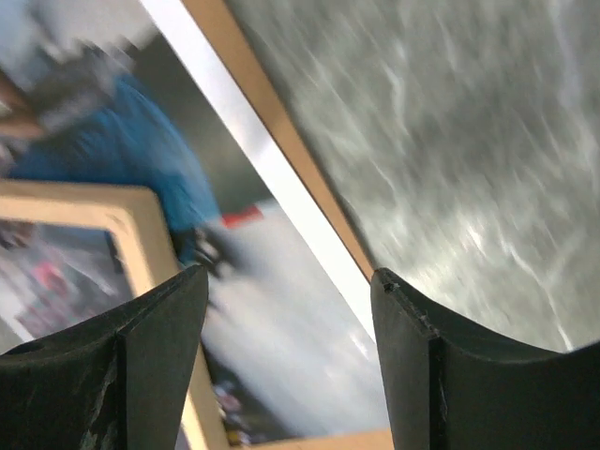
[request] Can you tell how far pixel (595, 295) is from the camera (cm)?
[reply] 16.0 cm.
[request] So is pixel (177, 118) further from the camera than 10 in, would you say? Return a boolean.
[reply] False
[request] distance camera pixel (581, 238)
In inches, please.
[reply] 6.0 in.
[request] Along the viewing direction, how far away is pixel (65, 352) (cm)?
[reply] 7.0 cm.
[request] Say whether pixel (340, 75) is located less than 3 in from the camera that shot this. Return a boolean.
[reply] False
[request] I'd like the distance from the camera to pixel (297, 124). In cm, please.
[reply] 17.0 cm.
